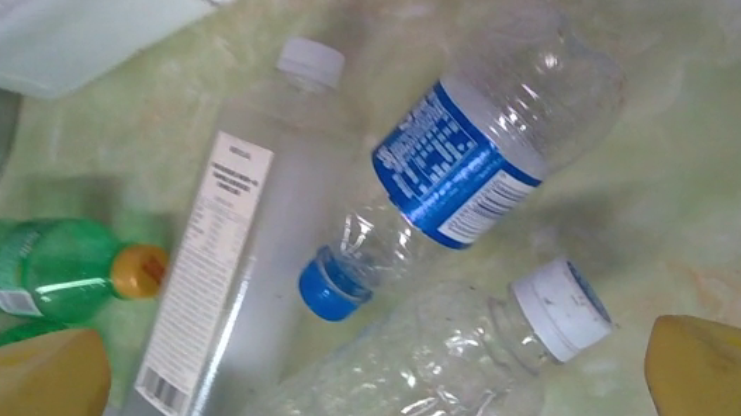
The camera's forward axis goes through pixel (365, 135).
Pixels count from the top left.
Compute the position of the blue label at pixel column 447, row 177 relative to the camera in cm. Axis convention: x right, y down, z forward. Answer: (2.9, 1.5, 19.4)
